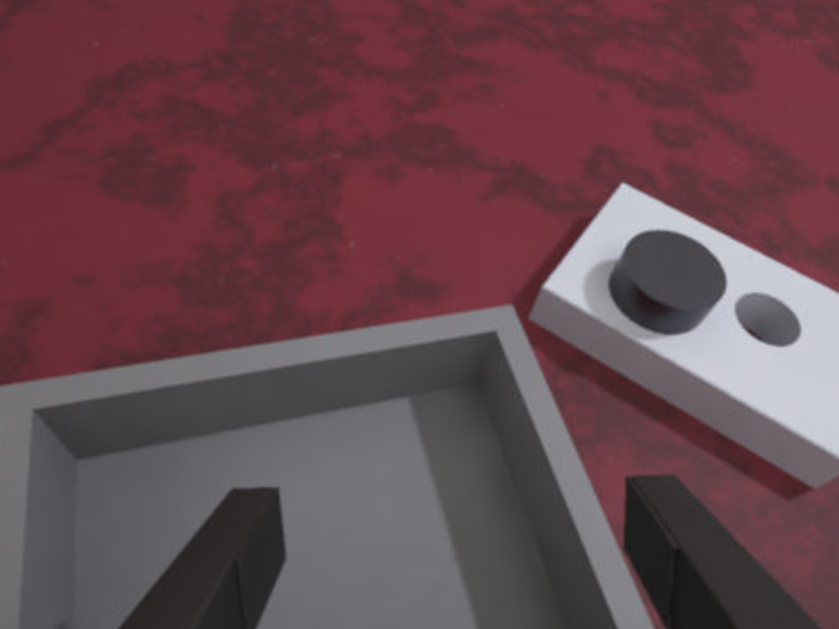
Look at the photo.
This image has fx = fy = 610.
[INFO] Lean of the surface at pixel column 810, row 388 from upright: 90°
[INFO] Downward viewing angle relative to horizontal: 53°
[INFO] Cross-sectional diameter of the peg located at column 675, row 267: 0.03 metres
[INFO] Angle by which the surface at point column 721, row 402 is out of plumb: 1°
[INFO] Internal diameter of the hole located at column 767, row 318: 0.02 metres
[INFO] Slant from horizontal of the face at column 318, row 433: 0°
